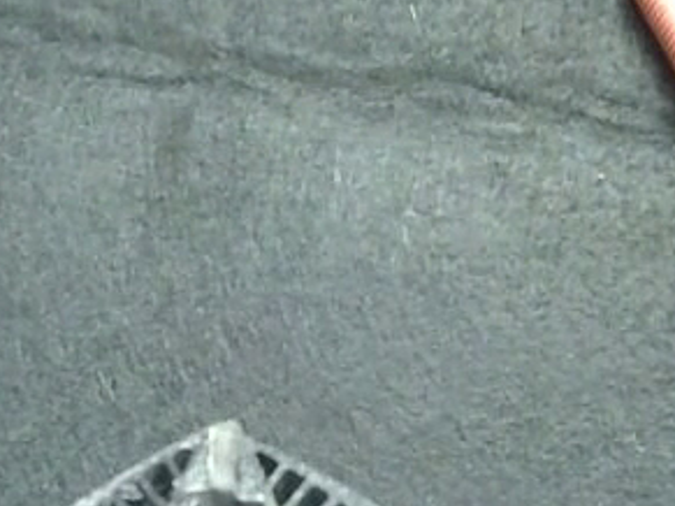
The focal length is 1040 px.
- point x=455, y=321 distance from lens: 16.5 centimeters
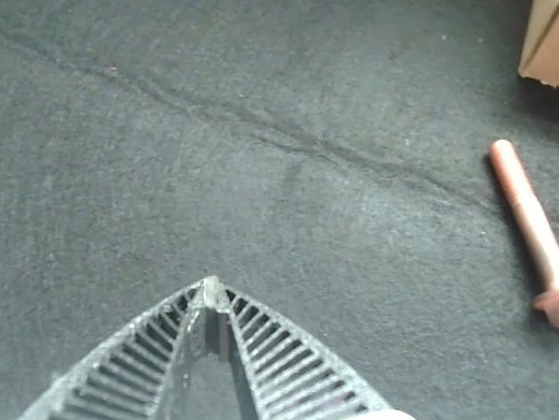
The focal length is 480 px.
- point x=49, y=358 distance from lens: 15.8 centimeters
